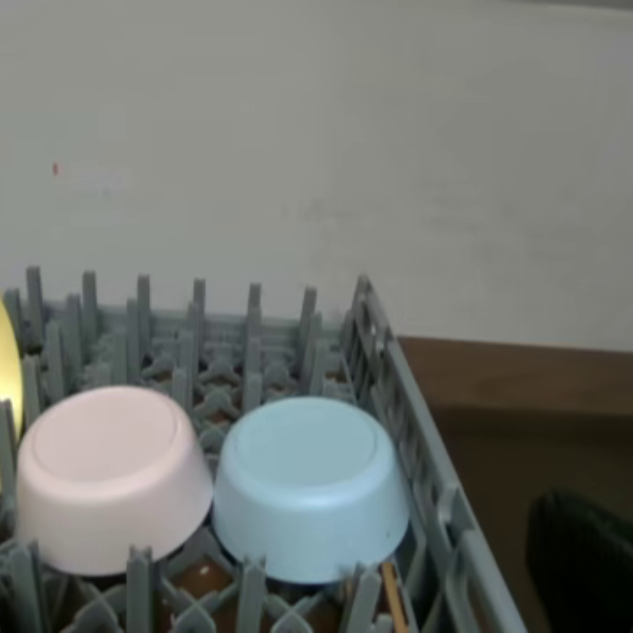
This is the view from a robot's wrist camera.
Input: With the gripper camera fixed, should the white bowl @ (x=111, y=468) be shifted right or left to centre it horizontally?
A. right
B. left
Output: A.
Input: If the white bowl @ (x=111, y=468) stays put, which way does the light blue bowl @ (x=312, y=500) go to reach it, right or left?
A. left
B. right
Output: A.
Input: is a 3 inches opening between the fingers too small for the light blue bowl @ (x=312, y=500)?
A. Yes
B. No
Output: A.
